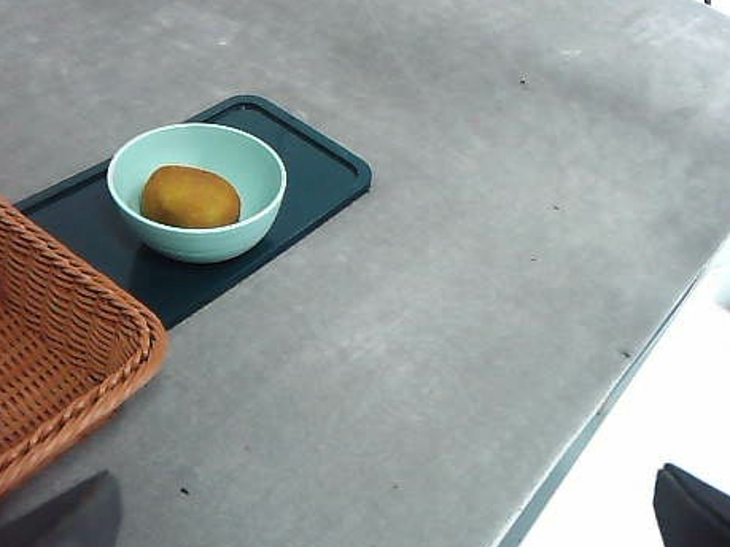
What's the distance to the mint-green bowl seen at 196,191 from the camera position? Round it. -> 52 cm.
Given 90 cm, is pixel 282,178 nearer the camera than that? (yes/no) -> Yes.
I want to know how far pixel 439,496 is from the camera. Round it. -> 42 cm.
